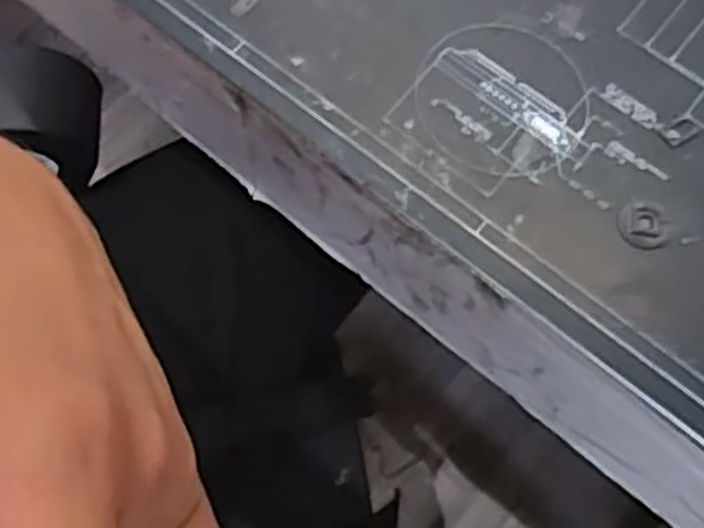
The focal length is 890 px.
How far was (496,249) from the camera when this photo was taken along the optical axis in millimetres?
349

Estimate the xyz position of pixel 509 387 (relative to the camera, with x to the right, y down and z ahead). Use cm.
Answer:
(7.6, 5.9, 43.6)

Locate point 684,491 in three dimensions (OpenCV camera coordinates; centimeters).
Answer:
(14.1, 9.6, 38.3)

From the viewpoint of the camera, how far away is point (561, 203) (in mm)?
356

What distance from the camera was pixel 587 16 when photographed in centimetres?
38.1

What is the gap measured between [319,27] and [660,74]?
0.483 feet

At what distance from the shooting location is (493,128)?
366mm

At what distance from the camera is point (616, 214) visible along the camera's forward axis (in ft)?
1.16

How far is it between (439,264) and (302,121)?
3.24 inches

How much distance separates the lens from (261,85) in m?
0.37

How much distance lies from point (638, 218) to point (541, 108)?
0.06 metres

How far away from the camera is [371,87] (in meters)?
0.37

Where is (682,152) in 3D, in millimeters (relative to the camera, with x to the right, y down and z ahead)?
(135, -46, 363)

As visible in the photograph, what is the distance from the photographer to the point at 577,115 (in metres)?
0.37

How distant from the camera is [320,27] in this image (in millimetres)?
376

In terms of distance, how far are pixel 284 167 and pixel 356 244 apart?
0.173 feet
